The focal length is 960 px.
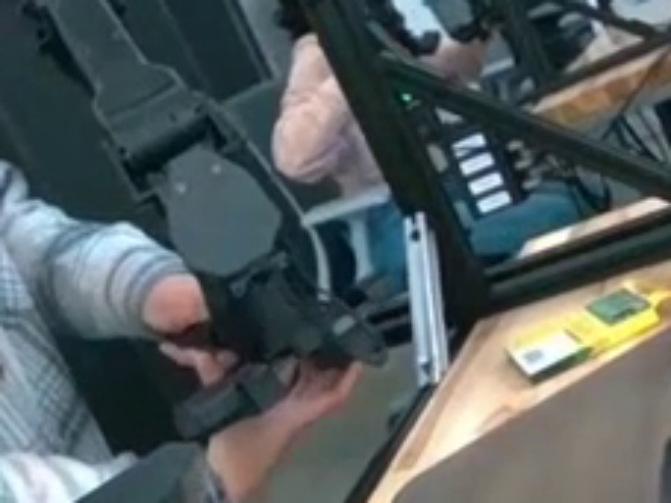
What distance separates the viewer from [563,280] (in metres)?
0.772

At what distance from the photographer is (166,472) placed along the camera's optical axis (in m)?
0.092

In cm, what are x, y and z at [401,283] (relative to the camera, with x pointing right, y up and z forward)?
(5.9, -3.0, 84.0)

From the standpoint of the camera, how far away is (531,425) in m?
0.401

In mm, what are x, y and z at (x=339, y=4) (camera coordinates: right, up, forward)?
(4, 190, 759)

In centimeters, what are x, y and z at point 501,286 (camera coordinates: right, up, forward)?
(14.0, -3.1, 80.0)

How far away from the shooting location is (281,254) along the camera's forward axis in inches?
21.32

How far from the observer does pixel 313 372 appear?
58.4 centimetres

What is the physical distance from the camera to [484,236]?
37.38 inches

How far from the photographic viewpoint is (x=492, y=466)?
395mm

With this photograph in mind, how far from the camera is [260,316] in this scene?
0.539 m

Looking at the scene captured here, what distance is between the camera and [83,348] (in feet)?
2.798
